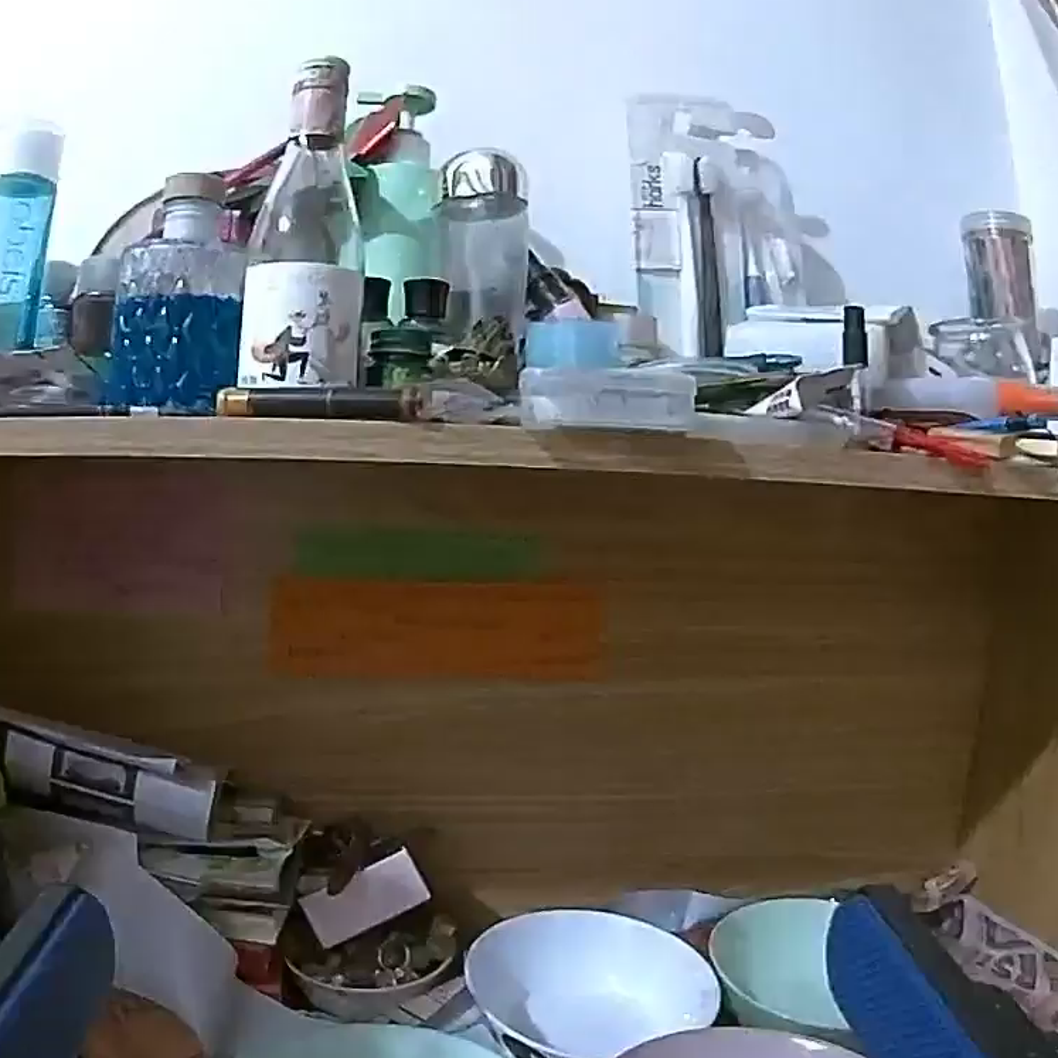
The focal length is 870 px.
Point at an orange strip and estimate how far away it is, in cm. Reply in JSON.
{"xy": [326, 625], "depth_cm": 53.1}
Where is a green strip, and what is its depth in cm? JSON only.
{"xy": [388, 554], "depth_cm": 52.8}
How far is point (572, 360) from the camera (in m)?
0.30
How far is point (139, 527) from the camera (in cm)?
50.7
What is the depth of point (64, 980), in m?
0.09
